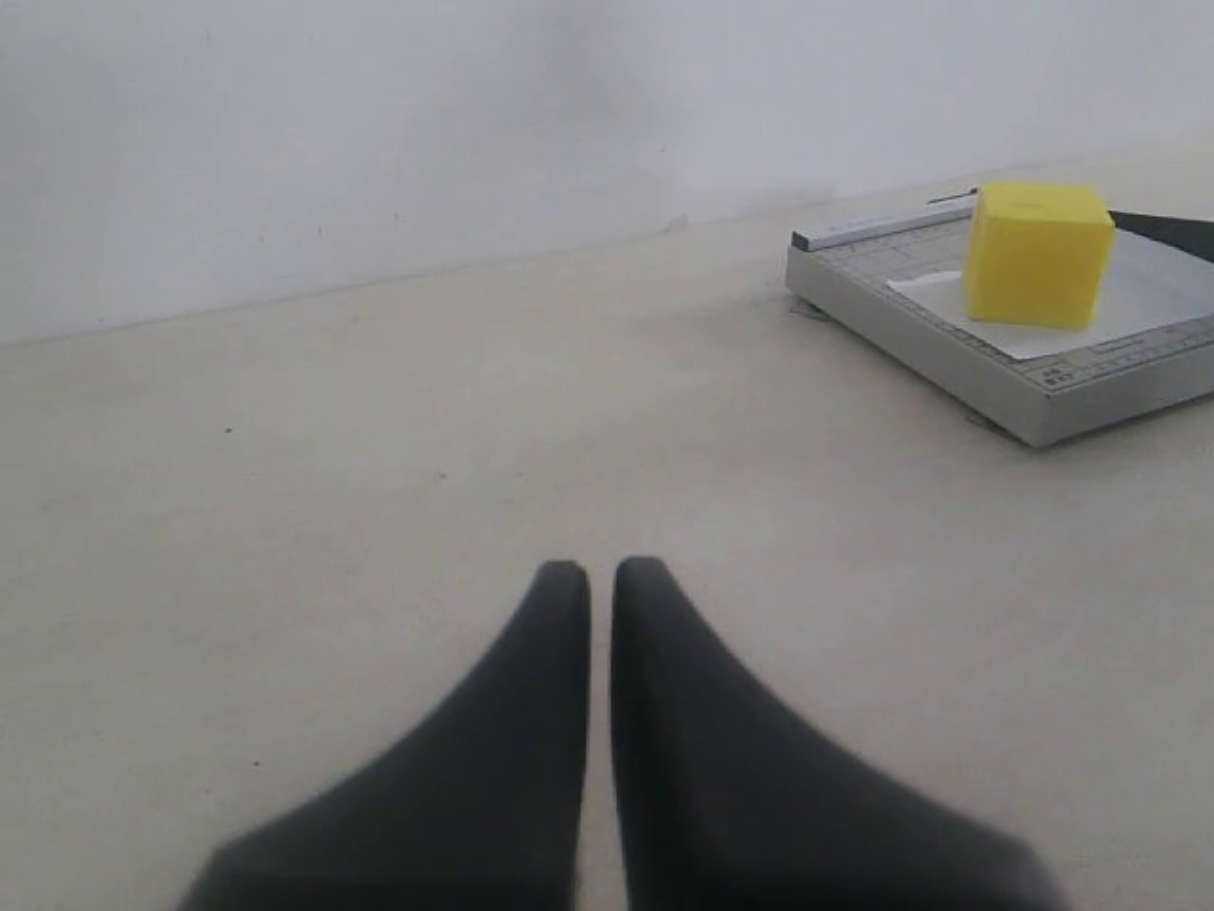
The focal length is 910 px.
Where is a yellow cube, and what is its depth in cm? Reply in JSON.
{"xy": [1038, 236], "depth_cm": 48.0}
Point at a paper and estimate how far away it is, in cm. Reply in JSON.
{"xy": [1158, 285], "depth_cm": 54.3}
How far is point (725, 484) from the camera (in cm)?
45.0
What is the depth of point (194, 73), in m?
0.564
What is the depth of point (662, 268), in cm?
67.5
